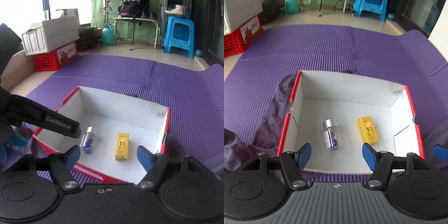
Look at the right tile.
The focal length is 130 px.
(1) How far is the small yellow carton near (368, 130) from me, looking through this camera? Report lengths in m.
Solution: The camera is 0.320 m from the small yellow carton near (368, 130).
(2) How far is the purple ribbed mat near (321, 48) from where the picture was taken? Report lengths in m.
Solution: The camera is 0.569 m from the purple ribbed mat near (321, 48).
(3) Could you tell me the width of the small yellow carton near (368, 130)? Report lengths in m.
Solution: I'd estimate 0.041 m.
